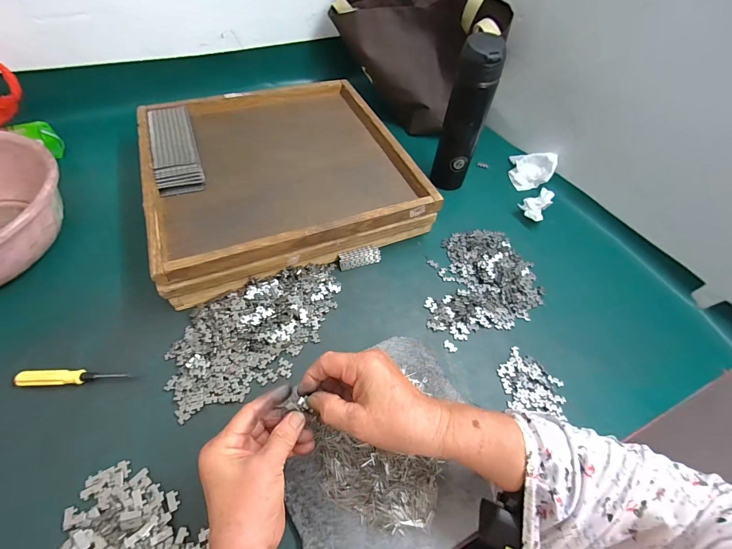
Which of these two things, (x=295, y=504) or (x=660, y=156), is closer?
(x=295, y=504)

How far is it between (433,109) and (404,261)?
37.4 cm

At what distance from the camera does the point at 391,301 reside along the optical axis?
0.474 metres

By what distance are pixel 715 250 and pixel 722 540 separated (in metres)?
0.402

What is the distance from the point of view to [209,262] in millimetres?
400

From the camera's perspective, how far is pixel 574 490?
24.3 cm

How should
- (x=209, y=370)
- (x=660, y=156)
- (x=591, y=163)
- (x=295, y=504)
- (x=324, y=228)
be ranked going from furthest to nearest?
(x=591, y=163), (x=660, y=156), (x=324, y=228), (x=209, y=370), (x=295, y=504)

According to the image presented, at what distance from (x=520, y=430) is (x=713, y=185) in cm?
42.7

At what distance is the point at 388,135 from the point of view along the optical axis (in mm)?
581

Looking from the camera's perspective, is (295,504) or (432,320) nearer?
(295,504)

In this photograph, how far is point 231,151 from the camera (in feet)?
1.778

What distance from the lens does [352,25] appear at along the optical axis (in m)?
0.657

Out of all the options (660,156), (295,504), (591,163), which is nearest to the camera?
(295,504)

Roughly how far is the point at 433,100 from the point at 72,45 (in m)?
0.699

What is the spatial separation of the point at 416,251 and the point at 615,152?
38.7 cm

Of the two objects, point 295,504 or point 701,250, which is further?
point 701,250

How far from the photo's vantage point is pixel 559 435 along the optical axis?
0.868 ft

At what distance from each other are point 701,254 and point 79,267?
2.934ft

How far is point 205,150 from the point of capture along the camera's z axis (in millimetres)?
536

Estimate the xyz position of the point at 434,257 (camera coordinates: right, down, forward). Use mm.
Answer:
(108, -27, 523)

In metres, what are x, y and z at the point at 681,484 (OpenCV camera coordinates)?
(0.225, 0.150, 0.235)

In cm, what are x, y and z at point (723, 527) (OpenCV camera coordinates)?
(23.3, 16.5, 21.5)

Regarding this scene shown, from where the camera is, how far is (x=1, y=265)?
41.4 cm
